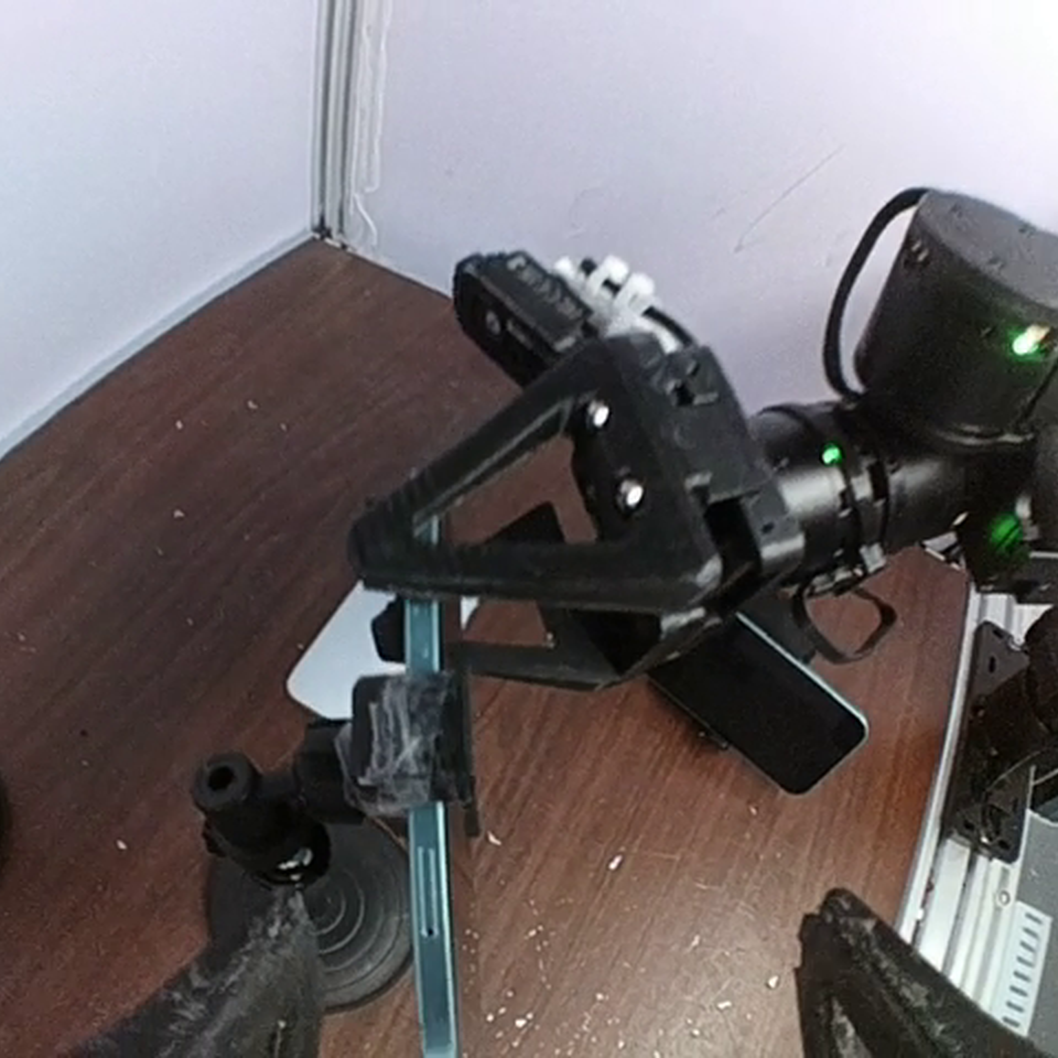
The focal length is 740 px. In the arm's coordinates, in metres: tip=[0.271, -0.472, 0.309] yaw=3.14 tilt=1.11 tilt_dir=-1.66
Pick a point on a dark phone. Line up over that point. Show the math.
Dark phone: at (765, 702)
Spot straight below the gripper: (450, 1021)
Gap right in the image ≈ 0.162 m
Gap up in the image ≈ 0.172 m
Image right, in the arm's axes = (cos(yaw), sin(yaw)) = (cos(3.14), sin(3.14)) = (-1.000, 0.002)
Image up, in the arm's axes = (-sin(yaw), cos(yaw)) = (-0.002, -1.000)
Move = gap right × image right + gap up × image up = 0.162 × (-1.000, 0.002) + 0.172 × (-0.002, -1.000) = (-0.162, -0.172) m
Goal = tip + move = (0.271, -0.472) + (-0.162, -0.172) = (0.109, -0.644) m
Distance to move = √((-0.162)² + (-0.172)²) = 0.236 m
Lined up already (within 0.02 m)? 0.236 ≥ 0.02, so no
